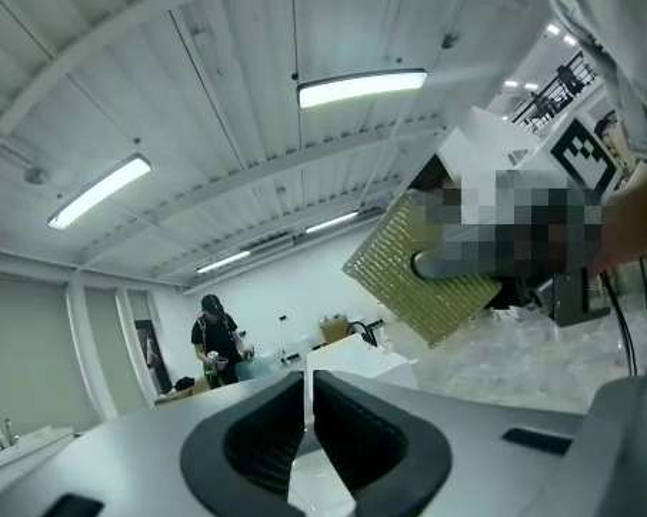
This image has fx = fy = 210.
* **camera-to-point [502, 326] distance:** 2.25 m
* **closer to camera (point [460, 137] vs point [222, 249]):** Point [460, 137]
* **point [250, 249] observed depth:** 4.36 m
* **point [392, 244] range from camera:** 0.18 m
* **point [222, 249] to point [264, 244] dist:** 0.93 m
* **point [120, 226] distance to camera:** 2.08 m
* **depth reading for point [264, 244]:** 4.43 m
